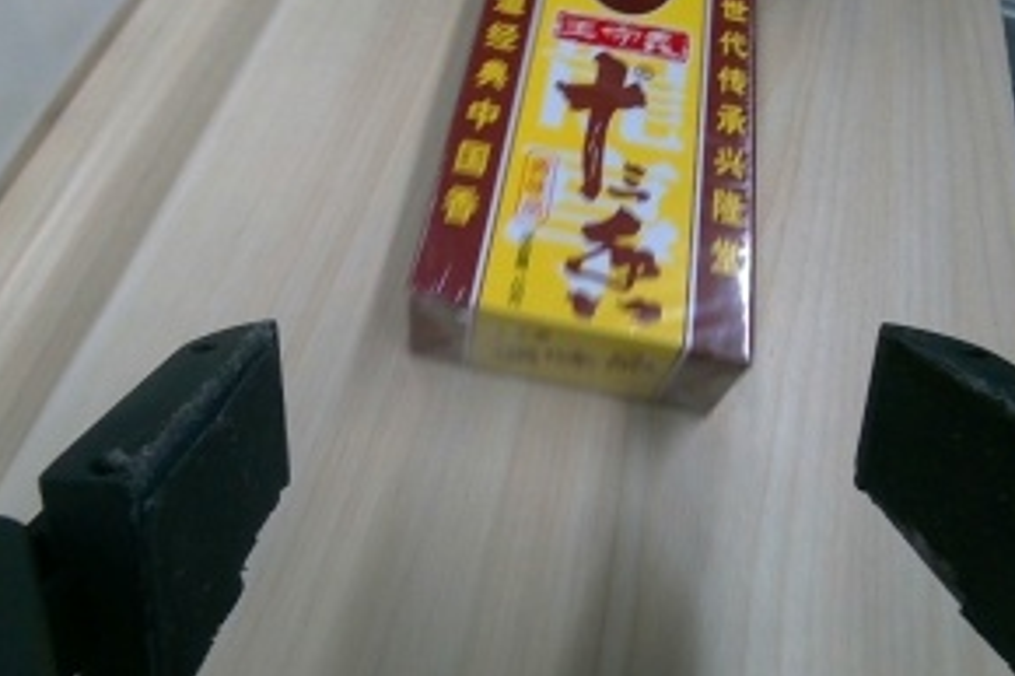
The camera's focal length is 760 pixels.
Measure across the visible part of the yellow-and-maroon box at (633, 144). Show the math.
True size ≈ 5.7 cm
Opposite edges: (456, 109), (751, 168)
Apparent size = √((751 - 456)² + (168 - 109)²) = 301 px
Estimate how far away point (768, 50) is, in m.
0.196
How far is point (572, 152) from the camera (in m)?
0.141
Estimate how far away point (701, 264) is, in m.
0.132
